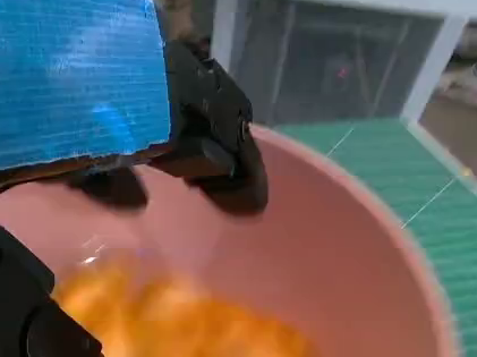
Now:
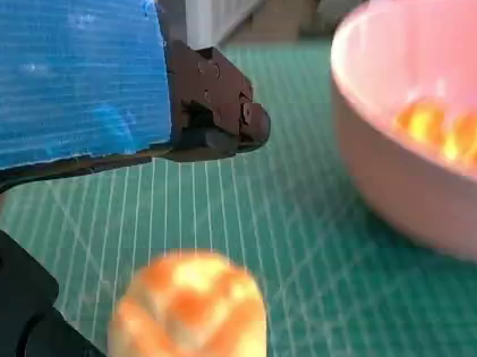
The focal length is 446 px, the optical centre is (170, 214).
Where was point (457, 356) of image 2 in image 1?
out of view
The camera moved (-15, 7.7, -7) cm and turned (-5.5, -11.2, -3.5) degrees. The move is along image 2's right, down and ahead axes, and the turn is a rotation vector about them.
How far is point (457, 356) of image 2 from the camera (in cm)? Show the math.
Match in image 1: out of view, so can't triangulate
Depth by eye ~ 21.9 cm
